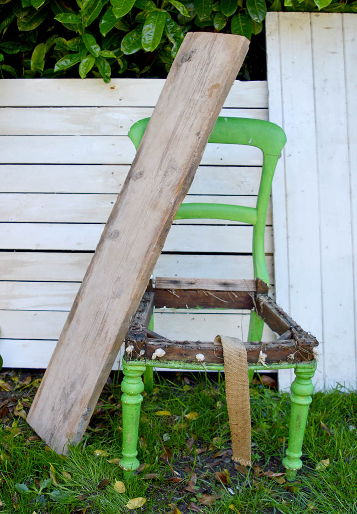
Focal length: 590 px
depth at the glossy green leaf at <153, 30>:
1.78m
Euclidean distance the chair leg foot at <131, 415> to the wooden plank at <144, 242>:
0.42m
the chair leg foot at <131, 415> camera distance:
1.39m
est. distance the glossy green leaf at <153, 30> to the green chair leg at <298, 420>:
1.19m
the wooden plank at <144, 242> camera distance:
1.47m
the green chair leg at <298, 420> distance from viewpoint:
1.41m
